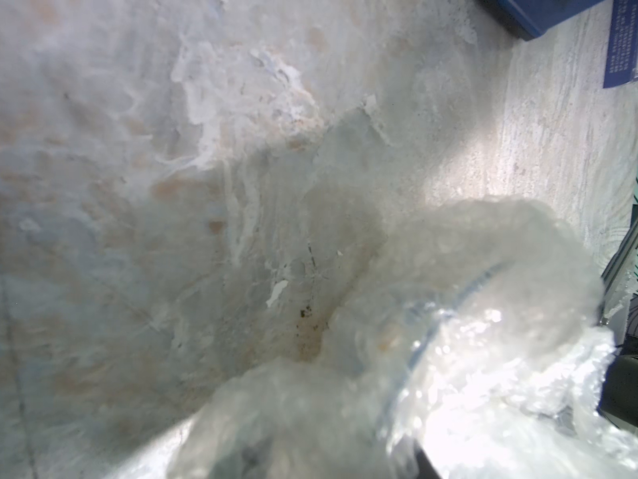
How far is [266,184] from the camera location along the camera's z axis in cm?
9.7

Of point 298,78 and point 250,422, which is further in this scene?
point 298,78

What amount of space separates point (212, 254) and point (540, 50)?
247 mm

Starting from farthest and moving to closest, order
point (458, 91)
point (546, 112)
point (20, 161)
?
point (546, 112) > point (458, 91) > point (20, 161)

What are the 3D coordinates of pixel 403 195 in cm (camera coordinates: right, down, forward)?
(4.3, -2.1, 13.6)

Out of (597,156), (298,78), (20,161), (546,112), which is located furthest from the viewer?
(597,156)

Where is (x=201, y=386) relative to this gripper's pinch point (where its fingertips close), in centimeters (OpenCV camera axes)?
(-4.2, -0.2, 0.1)

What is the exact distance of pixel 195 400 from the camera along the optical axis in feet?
0.31

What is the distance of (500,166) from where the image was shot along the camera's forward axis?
183mm

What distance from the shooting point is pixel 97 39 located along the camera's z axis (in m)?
0.07

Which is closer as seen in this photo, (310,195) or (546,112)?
(310,195)

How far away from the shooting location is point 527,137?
0.20m

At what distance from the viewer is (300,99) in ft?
0.33

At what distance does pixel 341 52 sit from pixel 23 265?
0.385 ft

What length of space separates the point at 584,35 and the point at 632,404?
14.10 inches

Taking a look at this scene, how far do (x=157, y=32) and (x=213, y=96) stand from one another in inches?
0.75

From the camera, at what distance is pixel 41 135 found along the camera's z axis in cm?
6.6

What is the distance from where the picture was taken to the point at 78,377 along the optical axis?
7.7 cm

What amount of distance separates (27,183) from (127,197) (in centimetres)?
2.0

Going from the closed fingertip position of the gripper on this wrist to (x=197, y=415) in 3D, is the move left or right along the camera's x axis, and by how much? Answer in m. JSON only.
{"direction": "left", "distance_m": 0.044}

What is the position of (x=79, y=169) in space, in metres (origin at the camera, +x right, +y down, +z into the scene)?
(-0.063, -0.017, 0.070)

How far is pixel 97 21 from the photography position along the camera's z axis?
6.8 cm

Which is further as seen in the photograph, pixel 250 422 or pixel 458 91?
pixel 458 91

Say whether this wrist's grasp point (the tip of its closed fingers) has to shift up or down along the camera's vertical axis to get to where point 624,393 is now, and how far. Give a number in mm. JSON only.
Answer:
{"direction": "down", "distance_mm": 112}

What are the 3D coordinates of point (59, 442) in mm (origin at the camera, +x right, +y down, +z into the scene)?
(-75, 55, 76)

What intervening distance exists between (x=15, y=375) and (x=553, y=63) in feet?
1.07

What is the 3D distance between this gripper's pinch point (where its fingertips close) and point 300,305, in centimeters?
3.2
